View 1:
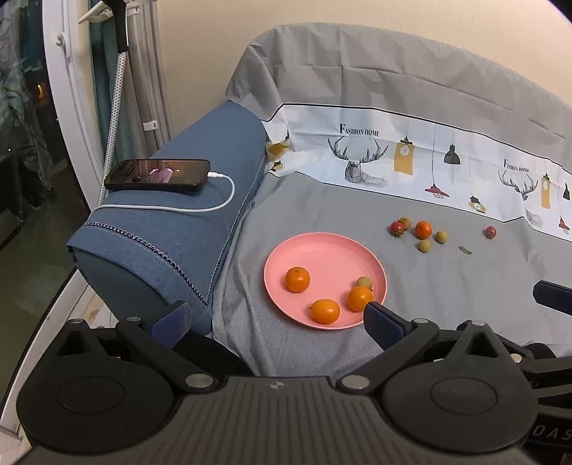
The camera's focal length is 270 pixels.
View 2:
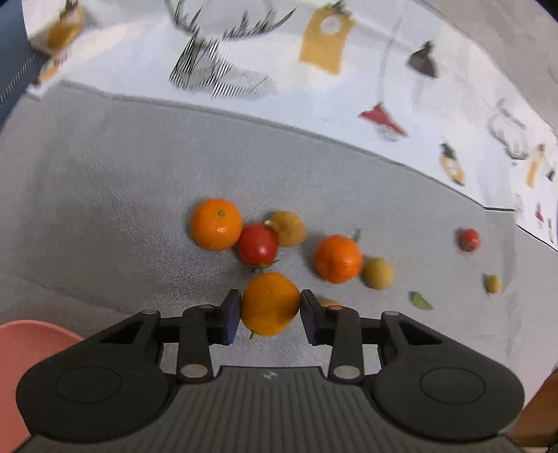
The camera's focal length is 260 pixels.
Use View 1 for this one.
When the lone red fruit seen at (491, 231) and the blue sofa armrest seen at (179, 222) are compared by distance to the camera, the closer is the blue sofa armrest.
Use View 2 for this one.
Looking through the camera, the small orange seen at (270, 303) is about 13 cm away.
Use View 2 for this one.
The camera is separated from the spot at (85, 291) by 16 cm.
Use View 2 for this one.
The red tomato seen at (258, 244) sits 19 cm from the camera.
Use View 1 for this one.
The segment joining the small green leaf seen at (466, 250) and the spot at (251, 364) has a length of 51 cm.
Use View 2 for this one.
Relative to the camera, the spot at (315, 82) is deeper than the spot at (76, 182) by 11 cm.
